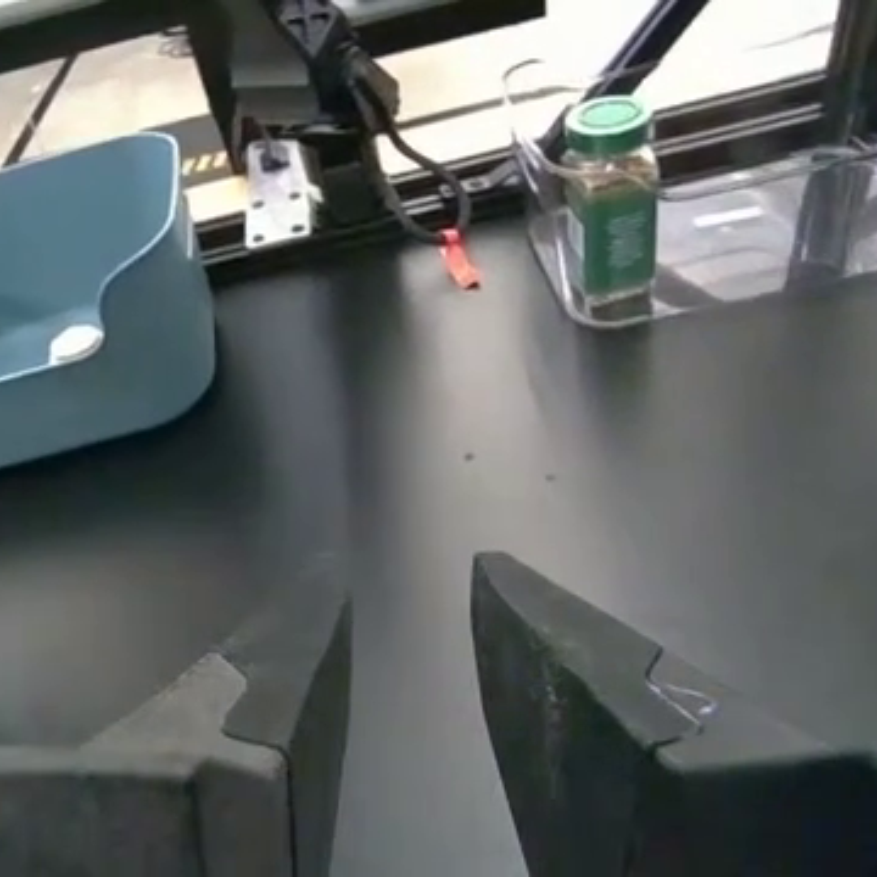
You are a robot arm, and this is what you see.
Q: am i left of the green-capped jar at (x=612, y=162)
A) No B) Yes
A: B)
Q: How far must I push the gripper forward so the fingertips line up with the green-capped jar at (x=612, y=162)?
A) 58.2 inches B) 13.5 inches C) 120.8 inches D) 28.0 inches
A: B)
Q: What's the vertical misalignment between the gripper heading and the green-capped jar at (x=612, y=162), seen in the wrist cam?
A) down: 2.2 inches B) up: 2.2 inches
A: B)
